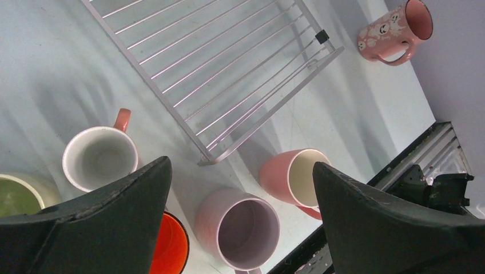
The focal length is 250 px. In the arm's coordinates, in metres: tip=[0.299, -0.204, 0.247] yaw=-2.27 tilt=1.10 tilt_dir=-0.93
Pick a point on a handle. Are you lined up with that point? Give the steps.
Handle: pixel (122, 122)
Where the gripper would land, going straight down: (176, 175)
Gap right in the image ≈ -0.075 m
Gap up in the image ≈ 0.058 m
Image right, in the arm's axes = (cos(yaw), sin(yaw)) = (cos(-2.27), sin(-2.27)) = (-0.644, -0.765)
Image up, in the arm's axes = (-sin(yaw), cos(yaw)) = (0.765, -0.644)
Move = gap right * image right + gap up * image up = -0.075 * (-0.644, -0.765) + 0.058 * (0.765, -0.644) = (0.093, 0.020) m
New position = tip + move = (0.299, -0.204) + (0.093, 0.020) = (0.392, -0.184) m
Distance to move = sqrt(0.093^2 + 0.020^2) = 0.095 m
Lined up (within 0.02 m)? 0.095 >= 0.02, so no
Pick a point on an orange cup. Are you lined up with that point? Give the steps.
Orange cup: pixel (170, 256)
Where the gripper would land, going straight down: (176, 175)
Gap right in the image ≈ -0.013 m
Gap up in the image ≈ -0.098 m
Image right, in the arm's axes = (cos(yaw), sin(yaw)) = (cos(-2.27), sin(-2.27)) = (-0.644, -0.765)
Image up, in the arm's axes = (-sin(yaw), cos(yaw)) = (0.765, -0.644)
Move = gap right * image right + gap up * image up = -0.013 * (-0.644, -0.765) + (-0.098) * (0.765, -0.644) = (-0.067, 0.073) m
New position = tip + move = (0.299, -0.204) + (-0.067, 0.073) = (0.232, -0.131) m
Distance to move = sqrt((-0.067)^2 + 0.073^2) = 0.099 m
Lined up (within 0.02 m)? 0.099 >= 0.02, so no
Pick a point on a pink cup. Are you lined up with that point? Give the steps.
Pink cup: pixel (236, 219)
Where the gripper would land, going straight down: (176, 175)
Gap right in the image ≈ 0.094 m
Gap up in the image ≈ -0.070 m
Image right, in the arm's axes = (cos(yaw), sin(yaw)) = (cos(-2.27), sin(-2.27)) = (-0.644, -0.765)
Image up, in the arm's axes = (-sin(yaw), cos(yaw)) = (0.765, -0.644)
Move = gap right * image right + gap up * image up = 0.094 * (-0.644, -0.765) + (-0.070) * (0.765, -0.644) = (-0.114, -0.027) m
New position = tip + move = (0.299, -0.204) + (-0.114, -0.027) = (0.185, -0.231) m
Distance to move = sqrt((-0.114)^2 + (-0.027)^2) = 0.117 m
Lined up (within 0.02 m)? 0.117 >= 0.02, so no
